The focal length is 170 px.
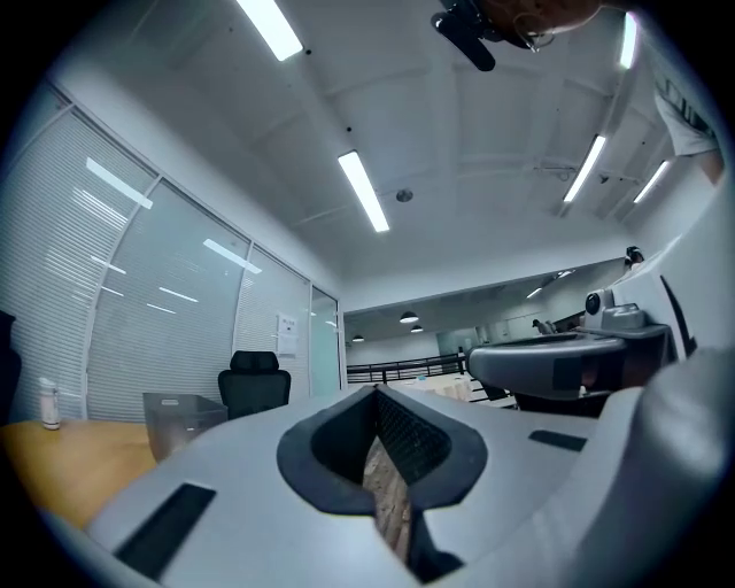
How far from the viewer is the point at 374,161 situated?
2.015 metres

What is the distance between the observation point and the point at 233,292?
131.5 cm

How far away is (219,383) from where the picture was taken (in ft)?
2.839

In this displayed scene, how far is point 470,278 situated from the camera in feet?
8.864

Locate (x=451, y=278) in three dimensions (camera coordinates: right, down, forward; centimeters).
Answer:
(142.5, -32.0, 281.0)

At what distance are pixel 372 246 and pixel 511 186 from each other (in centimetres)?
294.6

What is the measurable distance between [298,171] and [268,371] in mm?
2486

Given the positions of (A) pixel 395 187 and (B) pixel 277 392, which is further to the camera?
(A) pixel 395 187

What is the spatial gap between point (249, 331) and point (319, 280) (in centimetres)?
150.9

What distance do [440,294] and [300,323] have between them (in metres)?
2.235

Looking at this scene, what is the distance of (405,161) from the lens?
79.84 inches

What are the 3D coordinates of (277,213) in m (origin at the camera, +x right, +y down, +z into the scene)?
(-1.210, -1.110, 1.997)

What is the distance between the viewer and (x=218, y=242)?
3.969 feet

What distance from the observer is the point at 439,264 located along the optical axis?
3.007 metres

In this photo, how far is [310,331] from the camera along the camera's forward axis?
7.453 ft

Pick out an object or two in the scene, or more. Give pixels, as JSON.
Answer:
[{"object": "basket", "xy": [177, 415]}]

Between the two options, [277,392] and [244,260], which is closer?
[277,392]

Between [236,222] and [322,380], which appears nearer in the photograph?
[236,222]
